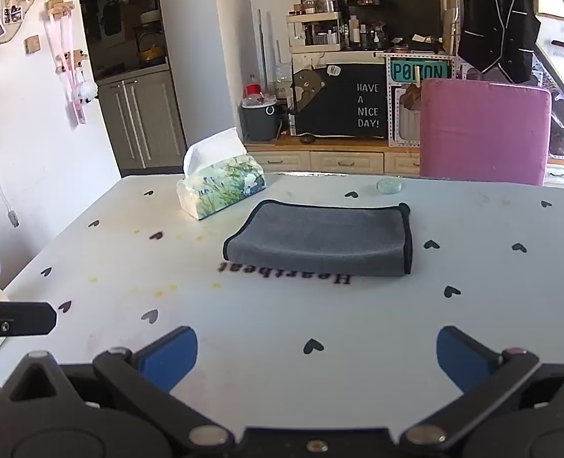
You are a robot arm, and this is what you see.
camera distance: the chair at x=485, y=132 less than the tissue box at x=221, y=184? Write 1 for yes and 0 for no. 0
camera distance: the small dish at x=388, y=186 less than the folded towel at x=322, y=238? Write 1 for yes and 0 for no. 0
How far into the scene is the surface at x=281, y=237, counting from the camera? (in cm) 64.5 cm
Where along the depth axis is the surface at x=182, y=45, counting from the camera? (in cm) 225.8 cm
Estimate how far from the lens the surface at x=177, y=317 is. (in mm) 533 mm
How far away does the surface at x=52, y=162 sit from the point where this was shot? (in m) 1.192 m
